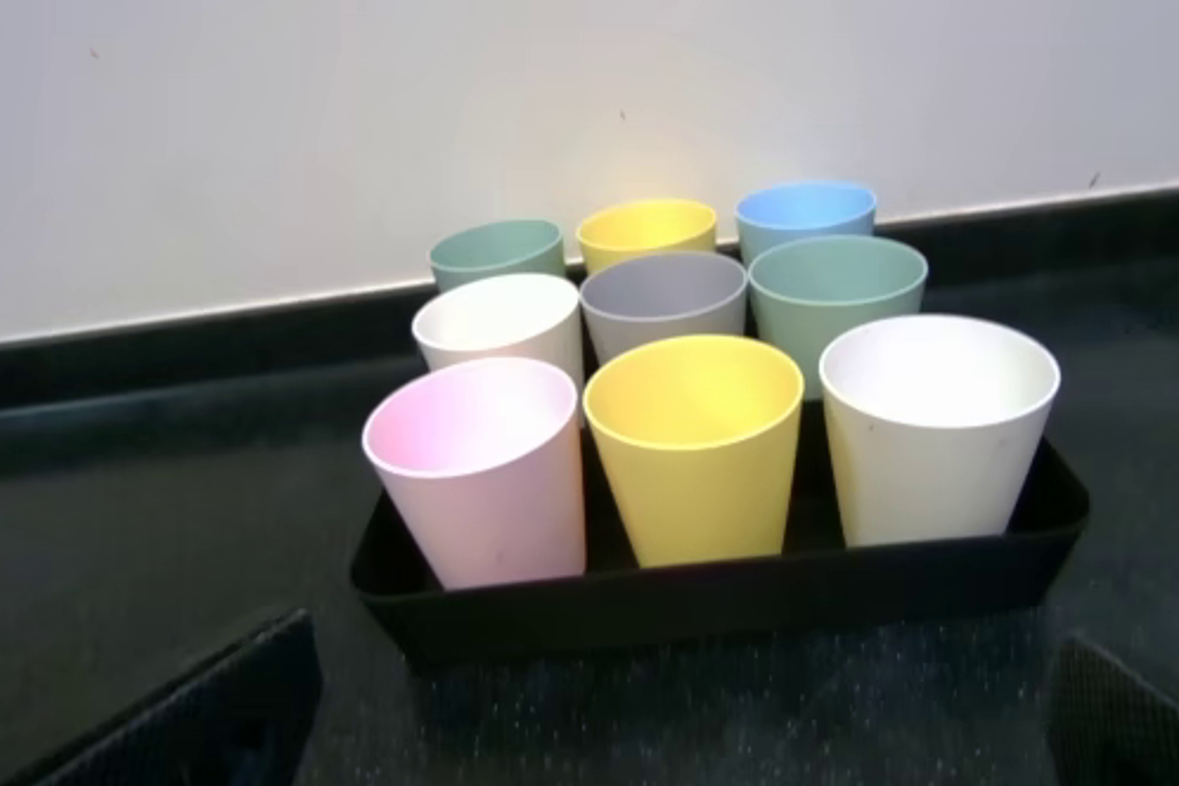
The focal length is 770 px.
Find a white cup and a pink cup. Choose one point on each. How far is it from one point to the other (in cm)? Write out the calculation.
White cup: pixel (938, 382), depth ≈ 28.4 cm
Pink cup: pixel (472, 434), depth ≈ 30.0 cm
Offset across the image ≈ 17.7 cm
Depth offset = 30.0 - 28.4 = 1.6 cm
Distance = √(offset across the image² + depth offset²) = √(17.7² + 1.6²) = 17.8 cm
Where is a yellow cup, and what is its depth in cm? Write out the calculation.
Location: (692, 398)
Opposite edges: (687, 336), (711, 560)
Apparent span = √((711 - 687)² + (560 - 336)²) = 225 px
Real span ≈ 8.4 cm
Depth = focal length × real span / apparent span = 770 × 8.4 / 225 = 28.7 cm
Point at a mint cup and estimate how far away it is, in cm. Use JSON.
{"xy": [834, 282], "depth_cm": 35.8}
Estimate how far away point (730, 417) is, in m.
0.294
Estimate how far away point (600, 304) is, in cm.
34.5
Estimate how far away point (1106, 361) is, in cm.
40.3
